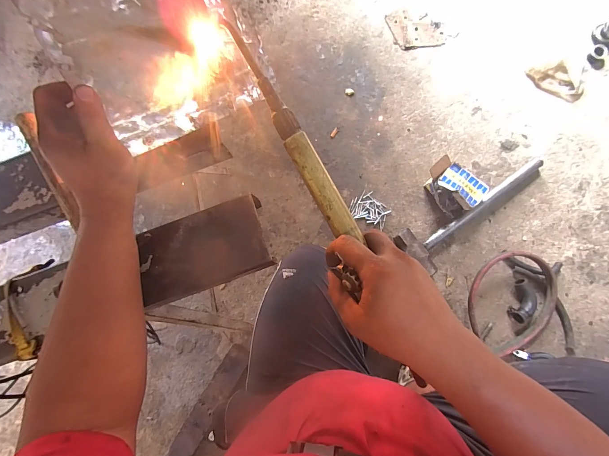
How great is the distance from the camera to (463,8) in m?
0.916

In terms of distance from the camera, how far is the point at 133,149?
0.354 meters

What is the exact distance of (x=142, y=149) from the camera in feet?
1.187

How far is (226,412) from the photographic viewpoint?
19.54 inches

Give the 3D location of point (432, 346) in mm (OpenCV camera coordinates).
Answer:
(114, 105, 251)

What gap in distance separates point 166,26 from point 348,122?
64.9cm

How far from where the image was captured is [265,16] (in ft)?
3.322

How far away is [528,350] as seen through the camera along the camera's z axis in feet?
2.578

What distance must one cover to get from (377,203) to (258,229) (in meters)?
0.573

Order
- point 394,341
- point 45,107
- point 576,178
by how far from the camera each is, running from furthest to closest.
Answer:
point 576,178 → point 45,107 → point 394,341

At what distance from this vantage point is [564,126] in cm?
83.7

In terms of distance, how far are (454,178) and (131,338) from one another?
795mm

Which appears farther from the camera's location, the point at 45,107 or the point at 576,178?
the point at 576,178

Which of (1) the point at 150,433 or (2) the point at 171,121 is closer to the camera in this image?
(2) the point at 171,121

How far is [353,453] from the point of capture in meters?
0.297

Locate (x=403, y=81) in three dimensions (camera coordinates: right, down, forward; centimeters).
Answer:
(31.3, -46.1, 92.0)

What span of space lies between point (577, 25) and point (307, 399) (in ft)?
4.107

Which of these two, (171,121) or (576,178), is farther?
(576,178)

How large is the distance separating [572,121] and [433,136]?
394mm

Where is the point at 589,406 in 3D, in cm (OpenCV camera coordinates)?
(37.2, 23.4, 36.1)

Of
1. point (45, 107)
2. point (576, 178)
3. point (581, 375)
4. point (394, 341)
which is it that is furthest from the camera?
point (576, 178)

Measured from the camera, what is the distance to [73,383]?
0.919ft

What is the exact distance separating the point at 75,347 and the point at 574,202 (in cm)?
114.4
